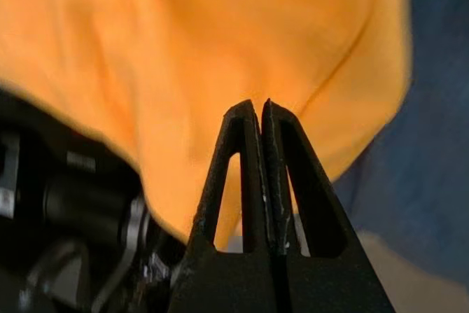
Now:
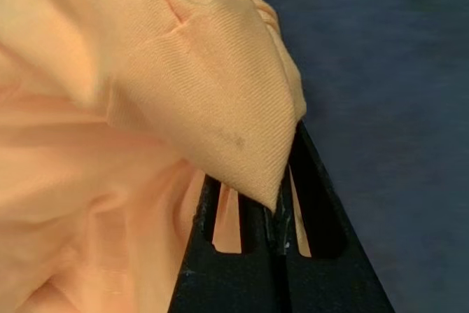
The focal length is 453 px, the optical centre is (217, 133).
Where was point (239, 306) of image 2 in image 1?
on the gripper
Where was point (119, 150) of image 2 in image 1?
out of view
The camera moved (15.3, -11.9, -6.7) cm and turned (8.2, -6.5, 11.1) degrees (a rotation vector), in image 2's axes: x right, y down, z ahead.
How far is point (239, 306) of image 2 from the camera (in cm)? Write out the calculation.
Same point in image 1: it moves with the camera, so can't triangulate
Estimated depth ≈ 7.5 cm
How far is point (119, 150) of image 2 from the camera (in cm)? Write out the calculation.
Same point in image 1: out of view, so can't triangulate
Estimated depth ≈ 14.4 cm
